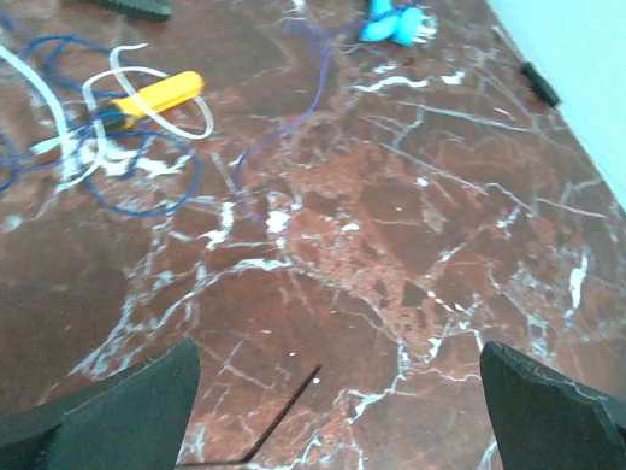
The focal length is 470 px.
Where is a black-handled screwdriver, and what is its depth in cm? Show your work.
Position in the image: (541, 87)
Edges: (492, 27), (556, 106)
Size in the image = sqrt((556 - 492)**2 + (106 - 27)**2) = 102 px
Actual size ~ 14.7 cm
Distance from the camera = focal length * actual size / size in the image = 470 * 14.7 / 102 = 67.7 cm
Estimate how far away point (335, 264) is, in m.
0.37
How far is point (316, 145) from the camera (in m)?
0.41
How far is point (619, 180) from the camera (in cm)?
71.0
